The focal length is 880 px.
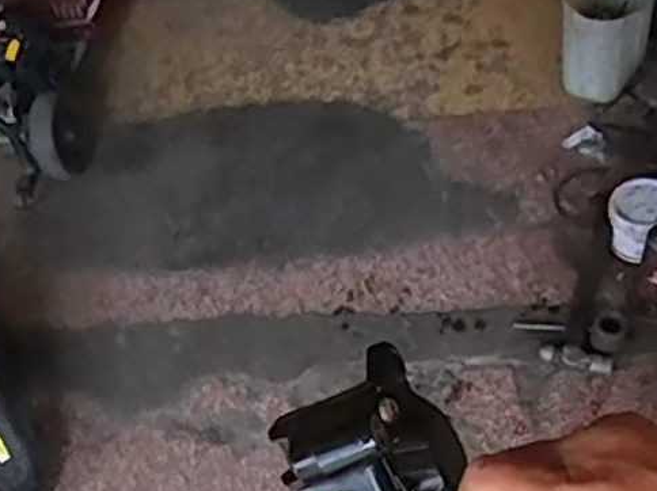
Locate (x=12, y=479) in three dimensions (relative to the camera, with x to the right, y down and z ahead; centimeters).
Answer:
(-51.7, 38.4, 141.4)

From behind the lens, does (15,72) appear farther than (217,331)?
Yes

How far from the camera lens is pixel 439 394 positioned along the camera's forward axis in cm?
151.6

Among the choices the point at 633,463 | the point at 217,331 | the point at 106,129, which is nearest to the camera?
the point at 633,463

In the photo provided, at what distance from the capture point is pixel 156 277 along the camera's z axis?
172.3cm

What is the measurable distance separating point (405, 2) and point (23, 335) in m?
1.173

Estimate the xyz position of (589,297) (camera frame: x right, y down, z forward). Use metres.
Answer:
(0.462, 0.094, 1.540)

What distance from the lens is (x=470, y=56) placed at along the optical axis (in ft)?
6.492

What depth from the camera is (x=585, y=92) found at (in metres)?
1.803

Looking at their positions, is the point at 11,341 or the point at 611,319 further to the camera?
the point at 11,341

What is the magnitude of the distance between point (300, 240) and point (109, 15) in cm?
95.4

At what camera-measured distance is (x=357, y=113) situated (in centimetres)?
193.1

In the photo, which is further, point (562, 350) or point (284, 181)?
point (284, 181)

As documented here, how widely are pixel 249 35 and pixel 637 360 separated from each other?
3.961 feet

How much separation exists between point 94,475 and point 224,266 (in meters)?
0.468

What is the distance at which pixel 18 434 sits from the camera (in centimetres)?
145.9

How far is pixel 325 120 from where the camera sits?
1938mm

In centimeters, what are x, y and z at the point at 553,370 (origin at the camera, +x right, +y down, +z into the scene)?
(37.8, 21.2, 145.7)

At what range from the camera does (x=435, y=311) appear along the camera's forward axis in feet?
5.206

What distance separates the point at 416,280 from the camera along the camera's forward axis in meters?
1.629

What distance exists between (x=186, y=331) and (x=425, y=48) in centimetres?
86.6

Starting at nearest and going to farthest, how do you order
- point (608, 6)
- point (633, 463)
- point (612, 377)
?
point (633, 463)
point (612, 377)
point (608, 6)

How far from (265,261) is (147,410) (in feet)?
1.200
